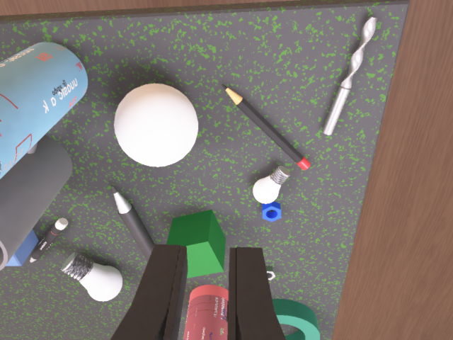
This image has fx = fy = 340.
> Which way should I jog the tool to line it up with the can near x=36, y=96, left or right?
left
> Camera view: the bulb near x=270, y=185 left or right of the gripper?
right
> How far the fingers are from the drill bit near x=348, y=80 in cm? Leave out the unit.
21.2
> Could you tell me how far to the left or right the pencil near x=268, y=129 is from the fingers in cm? Leave out the unit. Use signs: + is right.
+4.0
> How far apart are the fingertips and the spot at x=42, y=285 in cm? Leave out the unit.
44.1
